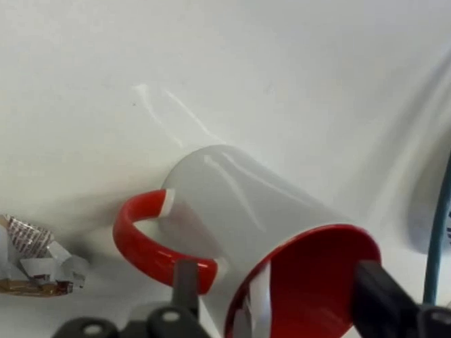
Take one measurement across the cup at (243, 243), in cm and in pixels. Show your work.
True size ≈ 13.3 cm
Opposite edges: (167, 178), (346, 330)
Size in the image = √((346 − 167)² + (330 − 178)²) = 235 px
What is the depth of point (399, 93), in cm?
34.1
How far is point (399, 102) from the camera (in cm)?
34.5
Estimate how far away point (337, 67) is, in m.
0.310
